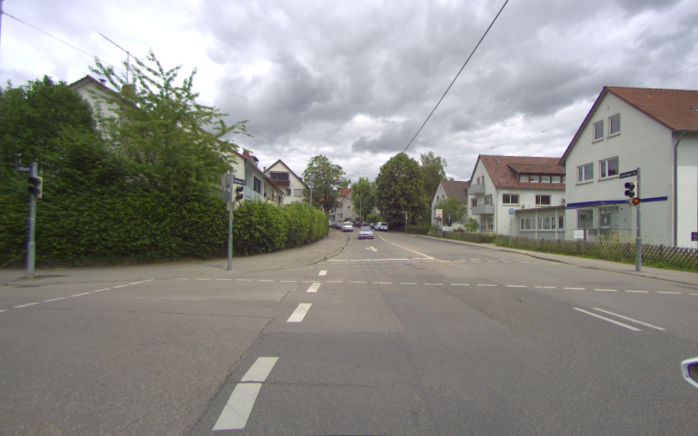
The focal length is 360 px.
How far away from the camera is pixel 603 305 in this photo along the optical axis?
23.2 feet

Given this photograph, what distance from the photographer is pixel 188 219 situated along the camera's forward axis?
15.2m

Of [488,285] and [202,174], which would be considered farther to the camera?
[202,174]

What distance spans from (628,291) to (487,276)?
3334 millimetres

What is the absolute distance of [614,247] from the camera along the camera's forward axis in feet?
55.2

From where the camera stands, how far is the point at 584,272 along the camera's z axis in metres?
11.8

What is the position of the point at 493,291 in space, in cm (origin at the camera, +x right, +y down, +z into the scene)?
(338, 162, 851)

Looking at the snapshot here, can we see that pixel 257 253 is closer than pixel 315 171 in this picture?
Yes

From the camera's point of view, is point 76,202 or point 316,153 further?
point 316,153

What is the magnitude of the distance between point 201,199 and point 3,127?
24.8ft

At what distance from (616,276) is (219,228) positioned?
1529cm

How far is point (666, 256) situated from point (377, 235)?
27.7 m

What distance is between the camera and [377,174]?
7548 centimetres

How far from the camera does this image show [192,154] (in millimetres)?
16319

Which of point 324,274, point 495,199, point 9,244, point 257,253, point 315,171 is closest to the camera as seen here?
point 324,274

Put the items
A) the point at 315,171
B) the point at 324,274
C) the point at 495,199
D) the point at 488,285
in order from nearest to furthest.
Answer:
the point at 488,285, the point at 324,274, the point at 495,199, the point at 315,171

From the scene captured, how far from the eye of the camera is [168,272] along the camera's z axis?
12207mm

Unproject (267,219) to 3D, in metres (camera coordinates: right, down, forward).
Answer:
(-4.48, -0.05, 19.10)

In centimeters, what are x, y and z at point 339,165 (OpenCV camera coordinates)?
(-208, -930, 6312)

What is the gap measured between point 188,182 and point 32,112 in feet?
18.8

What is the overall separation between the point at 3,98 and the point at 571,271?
21795mm

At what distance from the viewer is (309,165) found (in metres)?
62.5

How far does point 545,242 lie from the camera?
2236cm
